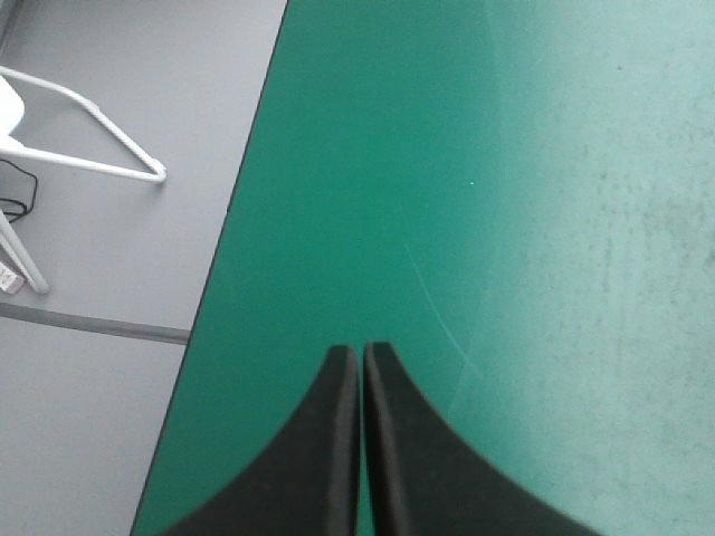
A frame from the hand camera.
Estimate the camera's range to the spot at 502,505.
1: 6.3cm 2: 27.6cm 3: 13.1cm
1
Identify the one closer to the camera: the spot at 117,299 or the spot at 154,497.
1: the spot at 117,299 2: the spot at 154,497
2
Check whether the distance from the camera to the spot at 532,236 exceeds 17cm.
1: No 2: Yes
2
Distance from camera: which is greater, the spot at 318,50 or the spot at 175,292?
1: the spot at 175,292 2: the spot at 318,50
1
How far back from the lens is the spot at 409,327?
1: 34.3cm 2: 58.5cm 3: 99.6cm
1
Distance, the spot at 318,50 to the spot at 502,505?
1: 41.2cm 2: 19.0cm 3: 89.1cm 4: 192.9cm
1
